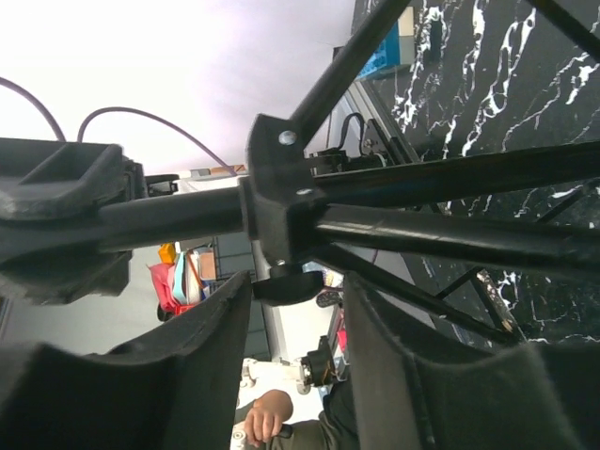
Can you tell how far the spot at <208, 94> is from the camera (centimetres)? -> 74.9 centimetres
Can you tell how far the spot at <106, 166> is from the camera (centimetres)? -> 15.7 centimetres
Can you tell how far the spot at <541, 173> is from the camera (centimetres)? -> 15.1 centimetres
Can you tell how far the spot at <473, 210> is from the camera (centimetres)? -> 38.4 centimetres
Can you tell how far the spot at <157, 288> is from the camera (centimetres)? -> 276.7 centimetres
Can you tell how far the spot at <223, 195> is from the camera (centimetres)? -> 14.0 centimetres
